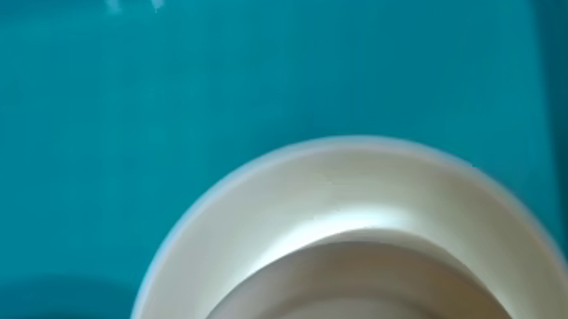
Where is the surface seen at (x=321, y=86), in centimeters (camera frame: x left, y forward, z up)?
(-1.4, 19.8, 2.6)

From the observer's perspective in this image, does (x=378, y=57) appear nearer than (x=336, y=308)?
No

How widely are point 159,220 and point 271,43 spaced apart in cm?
7.8

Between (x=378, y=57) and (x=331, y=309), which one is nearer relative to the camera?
(x=331, y=309)

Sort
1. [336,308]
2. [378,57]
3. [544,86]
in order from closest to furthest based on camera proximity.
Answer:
1. [336,308]
2. [544,86]
3. [378,57]

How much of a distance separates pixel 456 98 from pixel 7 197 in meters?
0.180

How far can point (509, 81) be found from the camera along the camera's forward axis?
177 mm

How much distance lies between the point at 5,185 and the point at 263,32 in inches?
4.76

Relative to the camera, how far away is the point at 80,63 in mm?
233

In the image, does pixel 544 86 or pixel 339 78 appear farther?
pixel 339 78

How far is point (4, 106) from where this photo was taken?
24.0 cm

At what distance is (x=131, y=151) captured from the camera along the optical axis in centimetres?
21.7

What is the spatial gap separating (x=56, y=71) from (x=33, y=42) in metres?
0.019

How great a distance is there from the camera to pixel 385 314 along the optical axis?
3.31 inches

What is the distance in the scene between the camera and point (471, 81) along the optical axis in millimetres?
181

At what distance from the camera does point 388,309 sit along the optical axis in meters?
0.084

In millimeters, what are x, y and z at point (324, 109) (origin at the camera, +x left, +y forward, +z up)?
(-15, 196, 18)

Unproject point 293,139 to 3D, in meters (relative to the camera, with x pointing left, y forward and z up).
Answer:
(-0.004, 0.198, 0.007)

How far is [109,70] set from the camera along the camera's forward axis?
0.228 meters

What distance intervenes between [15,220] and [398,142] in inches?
6.06

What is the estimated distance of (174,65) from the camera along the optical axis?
0.219 m

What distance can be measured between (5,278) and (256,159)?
0.363 feet

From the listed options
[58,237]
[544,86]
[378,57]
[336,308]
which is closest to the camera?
[336,308]
